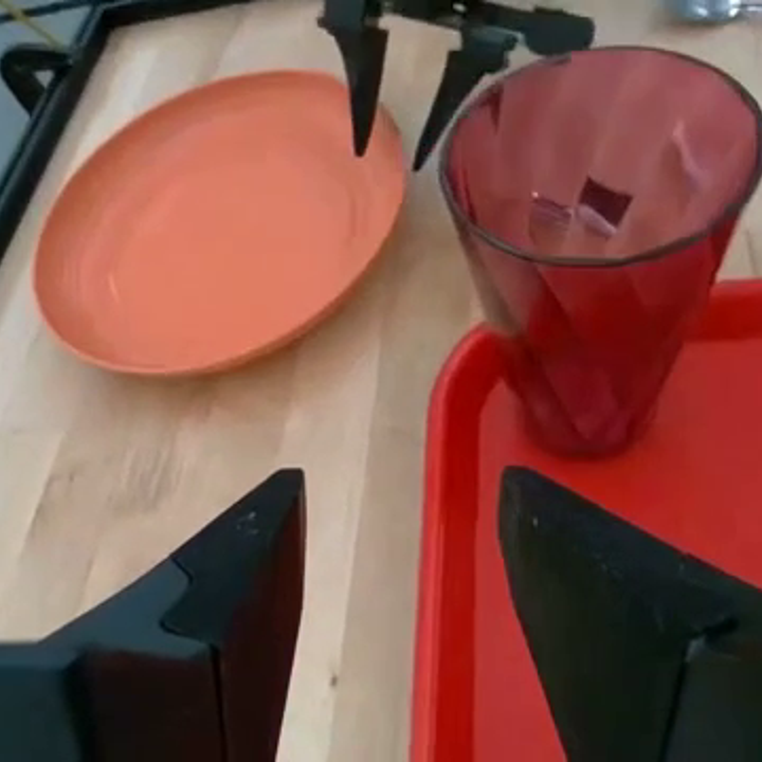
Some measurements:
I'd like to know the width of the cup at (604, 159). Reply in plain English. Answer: The estimated width of the cup at (604, 159) is 8.8 centimetres.
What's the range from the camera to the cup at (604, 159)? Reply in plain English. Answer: Looking through the camera, the cup at (604, 159) is about 23.7 centimetres away.
